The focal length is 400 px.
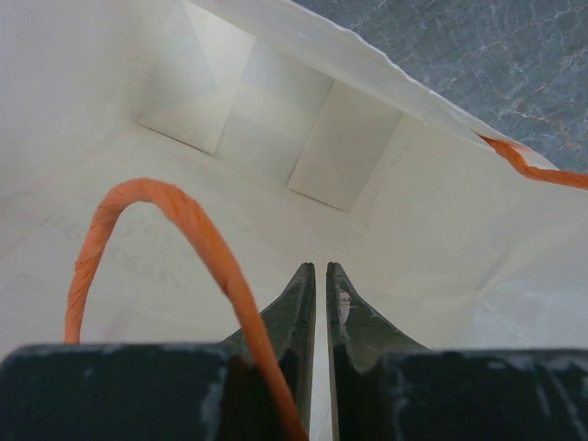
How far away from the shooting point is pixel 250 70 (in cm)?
33.3

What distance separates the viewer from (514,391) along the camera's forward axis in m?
0.03

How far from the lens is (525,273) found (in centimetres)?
14.4

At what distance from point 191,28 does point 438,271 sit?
0.27 m

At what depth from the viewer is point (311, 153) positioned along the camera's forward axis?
14.21 inches

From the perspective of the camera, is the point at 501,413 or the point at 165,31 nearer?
the point at 501,413

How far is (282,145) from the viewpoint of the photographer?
35.7 centimetres

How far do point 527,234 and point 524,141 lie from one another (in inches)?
10.49

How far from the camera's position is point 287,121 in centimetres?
34.9

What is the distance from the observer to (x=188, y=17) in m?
0.32

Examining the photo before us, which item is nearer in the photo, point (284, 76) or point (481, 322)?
point (481, 322)

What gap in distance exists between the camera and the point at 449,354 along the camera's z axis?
3.3cm

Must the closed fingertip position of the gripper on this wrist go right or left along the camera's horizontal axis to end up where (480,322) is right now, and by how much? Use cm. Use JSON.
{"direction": "right", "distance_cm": 6.9}

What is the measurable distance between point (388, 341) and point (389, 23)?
1.030ft

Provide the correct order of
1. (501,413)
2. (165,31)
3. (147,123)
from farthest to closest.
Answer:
(147,123) > (165,31) > (501,413)

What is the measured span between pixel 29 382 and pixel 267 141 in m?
0.33

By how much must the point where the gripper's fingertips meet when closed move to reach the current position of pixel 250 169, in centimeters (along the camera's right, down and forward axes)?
(-4.9, -6.5, 21.5)

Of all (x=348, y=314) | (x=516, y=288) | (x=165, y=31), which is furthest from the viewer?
(x=165, y=31)

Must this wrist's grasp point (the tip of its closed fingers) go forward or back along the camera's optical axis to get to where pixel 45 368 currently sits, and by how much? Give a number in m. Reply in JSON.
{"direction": "back", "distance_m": 0.114}

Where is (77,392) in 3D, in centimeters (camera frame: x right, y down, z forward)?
(-1.7, 1.4, 3.3)

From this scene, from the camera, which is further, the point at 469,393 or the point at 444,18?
the point at 444,18

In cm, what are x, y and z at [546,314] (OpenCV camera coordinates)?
(9.0, 3.4, 13.4)

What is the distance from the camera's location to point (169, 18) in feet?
1.04

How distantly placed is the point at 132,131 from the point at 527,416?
355 millimetres

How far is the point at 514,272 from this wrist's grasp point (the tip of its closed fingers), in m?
0.08

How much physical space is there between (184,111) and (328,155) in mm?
130

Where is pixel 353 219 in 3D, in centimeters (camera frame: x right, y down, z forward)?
(5.8, -0.1, 38.0)
